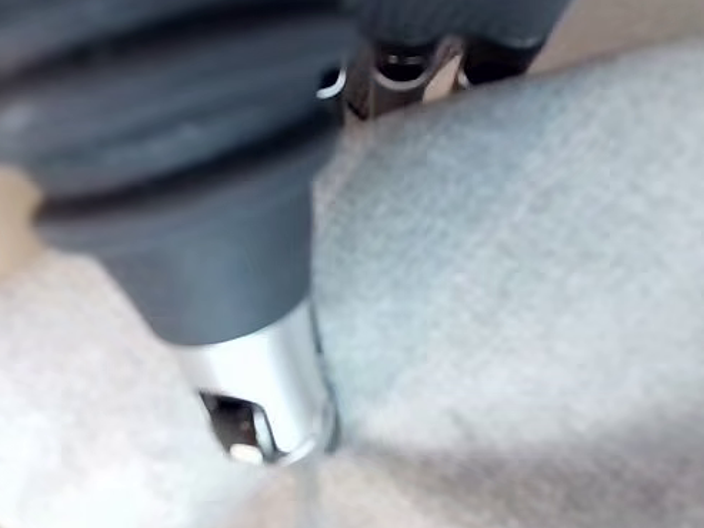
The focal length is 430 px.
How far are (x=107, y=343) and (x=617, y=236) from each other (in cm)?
13.9

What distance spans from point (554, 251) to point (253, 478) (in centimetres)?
9.2

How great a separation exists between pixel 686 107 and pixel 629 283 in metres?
0.055

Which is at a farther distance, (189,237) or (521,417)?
(521,417)

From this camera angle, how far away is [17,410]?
0.096 m

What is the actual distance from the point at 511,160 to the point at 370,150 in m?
0.036

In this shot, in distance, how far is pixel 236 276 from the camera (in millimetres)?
67

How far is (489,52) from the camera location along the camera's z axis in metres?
0.112

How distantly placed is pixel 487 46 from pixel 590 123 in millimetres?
34

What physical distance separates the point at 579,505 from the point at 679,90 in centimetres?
11.3

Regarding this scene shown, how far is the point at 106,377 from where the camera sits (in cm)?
11.0

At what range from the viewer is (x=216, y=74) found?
0.165ft

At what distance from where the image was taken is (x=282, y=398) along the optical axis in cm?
8.4

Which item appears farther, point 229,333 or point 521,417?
point 521,417

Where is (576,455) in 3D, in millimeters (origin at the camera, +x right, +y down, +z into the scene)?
(47, 41, 93)

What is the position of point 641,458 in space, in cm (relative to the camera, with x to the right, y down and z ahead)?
(6.0, 4.1, 9.3)

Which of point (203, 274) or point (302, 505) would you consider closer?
point (203, 274)

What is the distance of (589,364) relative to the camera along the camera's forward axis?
0.333ft

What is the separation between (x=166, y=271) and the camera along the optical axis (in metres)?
0.064

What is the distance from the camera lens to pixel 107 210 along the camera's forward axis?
0.182 feet

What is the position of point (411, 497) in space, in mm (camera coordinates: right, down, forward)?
(12, 49, 90)
